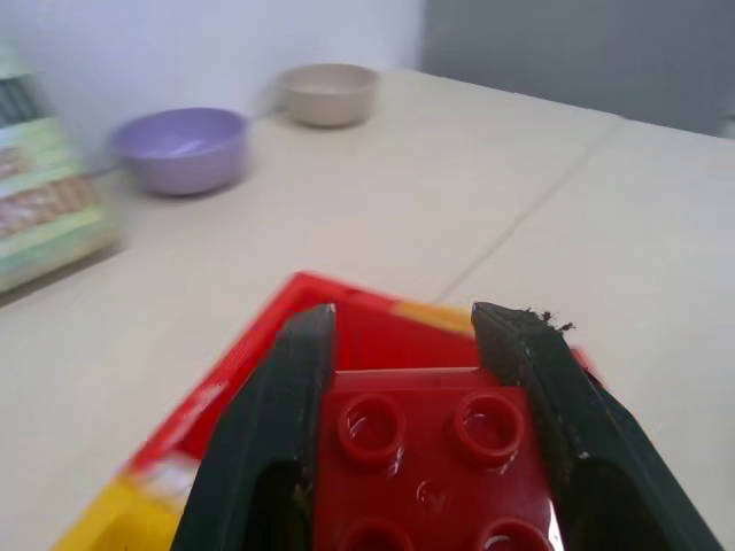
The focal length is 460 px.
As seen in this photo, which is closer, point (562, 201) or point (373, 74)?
point (562, 201)

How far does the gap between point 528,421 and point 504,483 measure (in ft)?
0.035

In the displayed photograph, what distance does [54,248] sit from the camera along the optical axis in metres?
0.354

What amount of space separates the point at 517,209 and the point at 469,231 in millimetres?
68

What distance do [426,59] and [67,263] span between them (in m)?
0.763

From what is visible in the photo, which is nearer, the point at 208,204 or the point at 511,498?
the point at 511,498

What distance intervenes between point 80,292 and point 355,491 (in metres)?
0.367

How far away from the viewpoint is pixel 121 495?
0.153 meters

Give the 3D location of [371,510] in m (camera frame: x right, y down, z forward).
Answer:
(0.001, 0.033, 0.063)

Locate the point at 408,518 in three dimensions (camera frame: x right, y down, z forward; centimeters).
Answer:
(0.6, 3.4, 6.2)

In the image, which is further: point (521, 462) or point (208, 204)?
point (208, 204)

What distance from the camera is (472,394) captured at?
7.0cm

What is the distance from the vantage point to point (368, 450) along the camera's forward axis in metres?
0.068

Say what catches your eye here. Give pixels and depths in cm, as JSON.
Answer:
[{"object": "small red studded block", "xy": [431, 455], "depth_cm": 6.7}]

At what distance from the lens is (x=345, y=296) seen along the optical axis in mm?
223

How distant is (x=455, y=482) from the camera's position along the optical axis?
64mm

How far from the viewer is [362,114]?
24.34 inches

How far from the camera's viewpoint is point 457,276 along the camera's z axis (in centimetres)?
36.4
